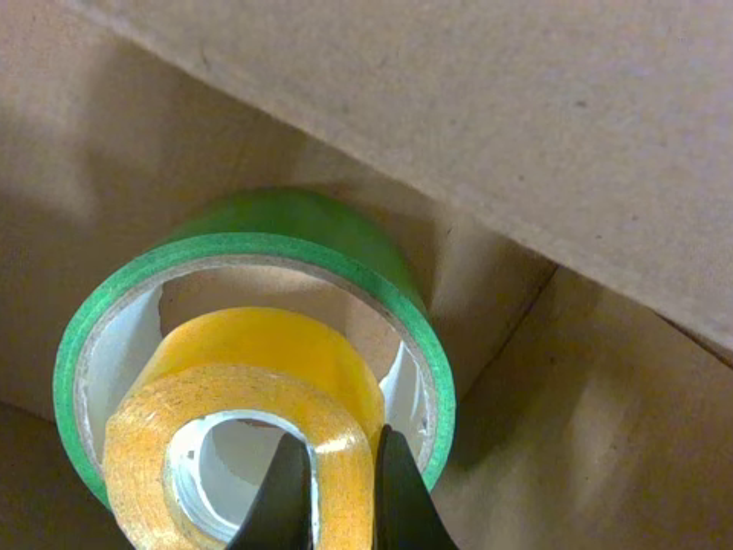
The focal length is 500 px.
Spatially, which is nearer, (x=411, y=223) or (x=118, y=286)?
(x=118, y=286)

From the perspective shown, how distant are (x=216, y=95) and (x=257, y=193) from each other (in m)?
0.029

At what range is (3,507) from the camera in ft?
0.466

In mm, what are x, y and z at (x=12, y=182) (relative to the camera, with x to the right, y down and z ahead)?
(-102, -27, 138)

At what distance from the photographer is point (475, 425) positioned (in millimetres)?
160

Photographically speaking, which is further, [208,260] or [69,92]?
[69,92]

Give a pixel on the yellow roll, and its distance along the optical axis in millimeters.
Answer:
(243, 381), 77 millimeters

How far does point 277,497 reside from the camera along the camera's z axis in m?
0.067

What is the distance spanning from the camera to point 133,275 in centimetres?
9.8

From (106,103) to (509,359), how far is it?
0.141 m

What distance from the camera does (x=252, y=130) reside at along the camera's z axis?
0.452ft

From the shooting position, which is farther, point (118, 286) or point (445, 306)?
point (445, 306)

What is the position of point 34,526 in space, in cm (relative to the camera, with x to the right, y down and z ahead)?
(-9.9, 7.5, 14.2)

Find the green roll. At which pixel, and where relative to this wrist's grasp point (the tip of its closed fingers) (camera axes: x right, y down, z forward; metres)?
(249, 243), offset (-0.018, -0.041, 0.001)

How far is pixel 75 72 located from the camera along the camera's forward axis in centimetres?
12.9

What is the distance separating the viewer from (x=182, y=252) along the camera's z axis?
96mm

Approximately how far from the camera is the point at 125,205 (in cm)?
14.3

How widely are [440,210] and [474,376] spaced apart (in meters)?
0.059

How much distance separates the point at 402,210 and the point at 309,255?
0.057 metres
